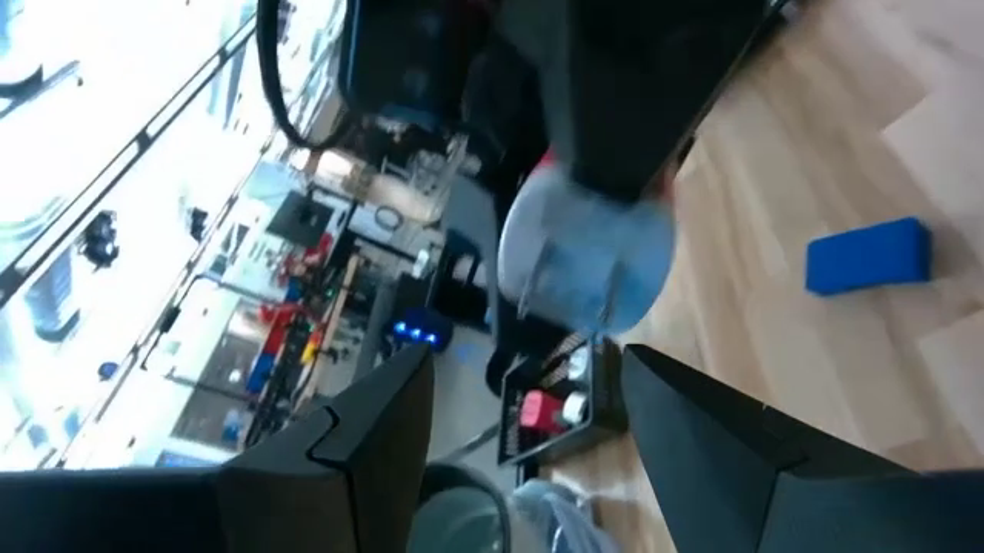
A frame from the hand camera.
Question: How wide is the blue block, for grasping purposes? Measure in metres. Leave out the unit.
Answer: 0.03

Question: Checking: how far is the blue block from my camera right now? Measure in metres. Leave out the unit.
Answer: 0.29

